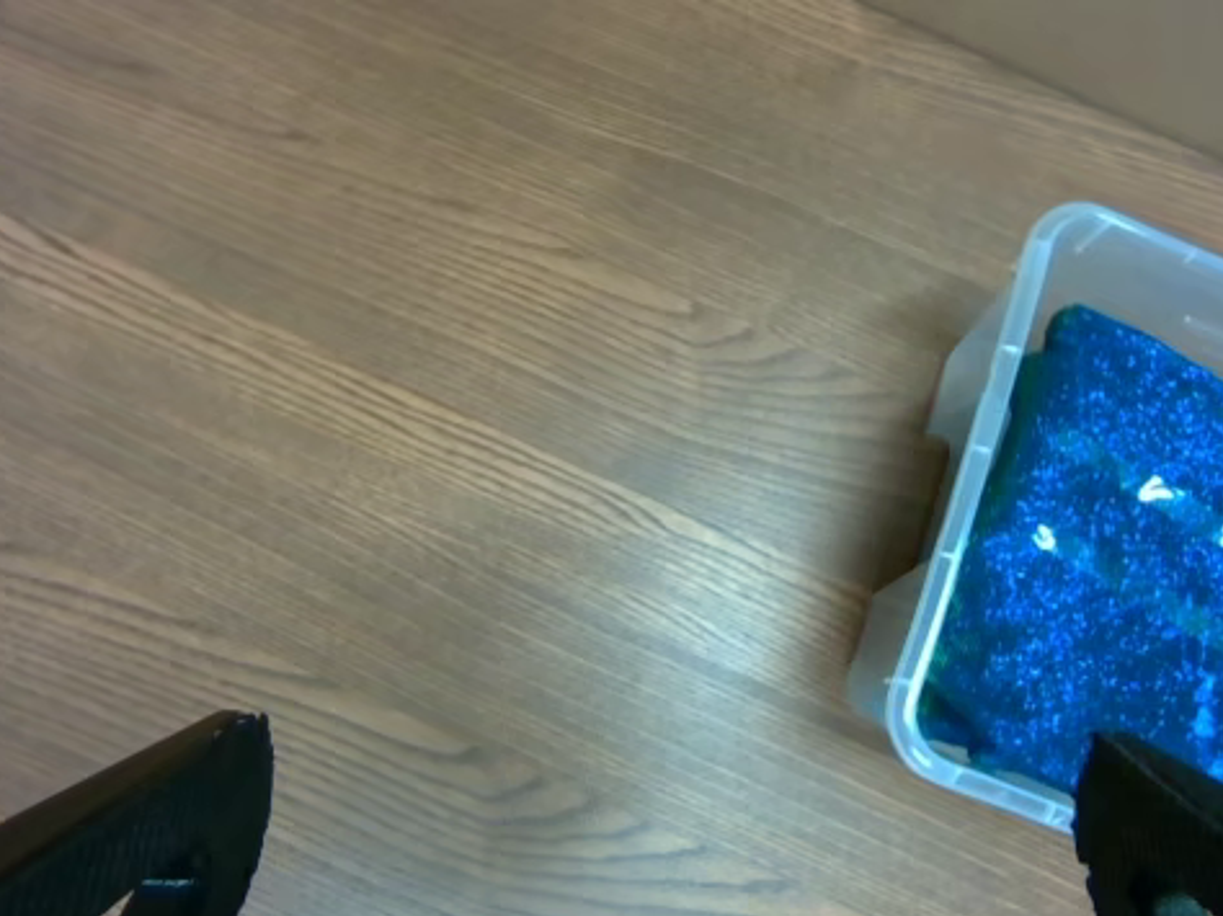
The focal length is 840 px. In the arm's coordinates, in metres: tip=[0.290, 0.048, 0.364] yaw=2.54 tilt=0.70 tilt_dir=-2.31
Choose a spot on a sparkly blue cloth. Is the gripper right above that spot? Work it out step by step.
Sparkly blue cloth: at (1162, 545)
Where the gripper would land: (586, 685)
Gap right in the picture ≈ 0.250 m
Gap up in the picture ≈ 0.065 m
Picture right, in the arm's axes = (cos(yaw), sin(yaw)) = (cos(2.54), sin(2.54)) = (-0.824, 0.566)
Picture up, in the arm's axes = (-sin(yaw), cos(yaw)) = (-0.566, -0.824)
Move = gap right × picture right + gap up × picture up = 0.250 × (-0.824, 0.566) + 0.065 × (-0.566, -0.824) = (-0.243, 0.088) m
Target = tip + move = (0.290, 0.048) + (-0.243, 0.088) = (0.047, 0.136) m
Distance to move = √((-0.243)² + 0.088²) = 0.258 m
Lined up (within 0.02 m)? 0.258 ≥ 0.02, so no
